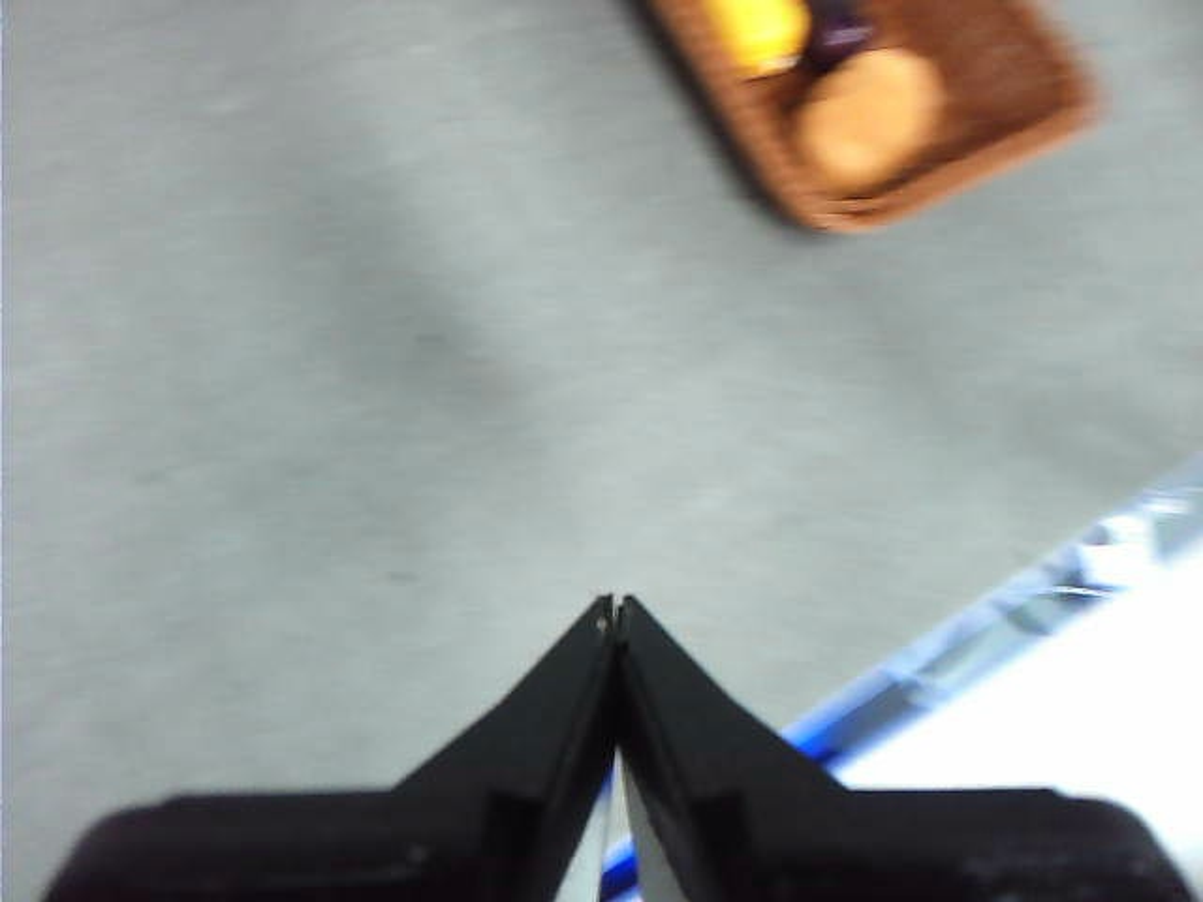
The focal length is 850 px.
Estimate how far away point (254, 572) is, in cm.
39.9
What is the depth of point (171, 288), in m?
0.431
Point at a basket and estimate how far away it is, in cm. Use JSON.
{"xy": [1014, 83], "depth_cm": 50.5}
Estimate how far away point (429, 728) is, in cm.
38.9
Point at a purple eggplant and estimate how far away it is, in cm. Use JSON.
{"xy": [839, 29], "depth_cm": 48.5}
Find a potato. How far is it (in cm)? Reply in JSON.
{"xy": [869, 115], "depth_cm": 46.5}
